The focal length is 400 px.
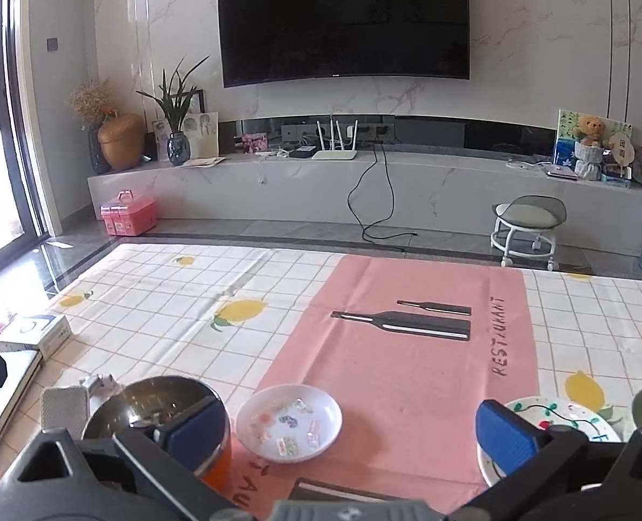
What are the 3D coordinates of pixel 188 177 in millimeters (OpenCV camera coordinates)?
(-708, -453, 2057)

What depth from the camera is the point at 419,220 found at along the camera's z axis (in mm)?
1790

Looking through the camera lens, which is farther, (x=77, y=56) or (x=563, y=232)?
(x=77, y=56)

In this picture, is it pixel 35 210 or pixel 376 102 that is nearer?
pixel 376 102

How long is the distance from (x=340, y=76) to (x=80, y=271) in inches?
61.82

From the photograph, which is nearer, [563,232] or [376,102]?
[563,232]

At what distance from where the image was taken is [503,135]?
5.736 ft

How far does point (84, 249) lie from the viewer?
6.519 ft

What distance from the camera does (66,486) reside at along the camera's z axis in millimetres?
54

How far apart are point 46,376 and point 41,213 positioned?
2.422m

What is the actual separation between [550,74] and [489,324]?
1.643 m

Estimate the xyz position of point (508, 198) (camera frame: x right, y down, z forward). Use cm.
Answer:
(80.1, -28.5, 160.6)

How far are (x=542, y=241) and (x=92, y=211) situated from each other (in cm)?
271.3

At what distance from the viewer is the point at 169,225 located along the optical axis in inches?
83.52

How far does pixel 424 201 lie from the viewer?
174.4cm

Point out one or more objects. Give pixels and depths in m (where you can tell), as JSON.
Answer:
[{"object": "small white saucer", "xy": [291, 423], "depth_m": 0.354}, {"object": "pink runner", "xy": [413, 353], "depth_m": 0.441}, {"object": "lemon-print tabletop", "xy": [142, 288], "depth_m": 0.635}, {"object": "painted plate", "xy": [559, 415]}]

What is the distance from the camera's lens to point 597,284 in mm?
543

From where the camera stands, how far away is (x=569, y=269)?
4.629ft
